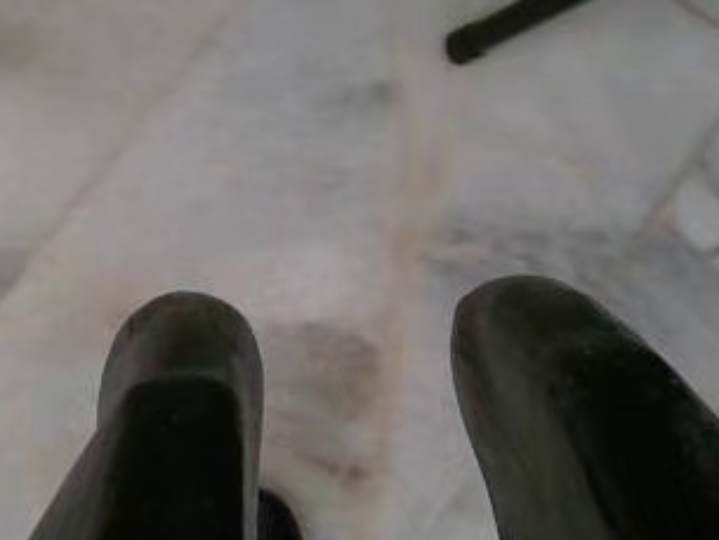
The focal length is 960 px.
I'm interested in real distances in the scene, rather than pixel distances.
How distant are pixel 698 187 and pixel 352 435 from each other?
28.1 cm

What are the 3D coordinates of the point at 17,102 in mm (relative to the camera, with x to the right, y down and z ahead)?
(-239, -116, 642)

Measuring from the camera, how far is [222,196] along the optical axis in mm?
639

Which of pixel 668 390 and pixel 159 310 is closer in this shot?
pixel 668 390

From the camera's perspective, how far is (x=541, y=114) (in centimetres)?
65.4

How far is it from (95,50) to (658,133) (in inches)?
15.19

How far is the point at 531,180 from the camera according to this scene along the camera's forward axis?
649 mm

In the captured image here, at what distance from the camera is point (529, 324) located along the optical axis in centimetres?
8.7

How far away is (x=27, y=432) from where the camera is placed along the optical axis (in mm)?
612

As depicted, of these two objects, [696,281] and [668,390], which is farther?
[696,281]

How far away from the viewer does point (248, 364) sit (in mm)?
93

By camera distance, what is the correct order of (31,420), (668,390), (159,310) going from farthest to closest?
(31,420)
(159,310)
(668,390)

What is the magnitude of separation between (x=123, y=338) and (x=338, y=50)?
575 mm

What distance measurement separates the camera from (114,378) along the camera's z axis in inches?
3.58

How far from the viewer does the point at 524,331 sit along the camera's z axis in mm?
87

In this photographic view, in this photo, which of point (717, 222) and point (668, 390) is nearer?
point (668, 390)

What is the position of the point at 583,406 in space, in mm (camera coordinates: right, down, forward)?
(17, 10, 74)

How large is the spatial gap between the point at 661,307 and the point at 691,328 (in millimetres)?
24

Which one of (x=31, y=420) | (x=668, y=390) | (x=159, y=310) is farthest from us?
(x=31, y=420)

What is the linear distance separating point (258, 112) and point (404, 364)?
0.197 metres

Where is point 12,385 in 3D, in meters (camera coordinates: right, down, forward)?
(-0.233, 0.078, 0.615)

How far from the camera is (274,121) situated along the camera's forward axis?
2.121 ft

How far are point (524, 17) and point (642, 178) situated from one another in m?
0.134
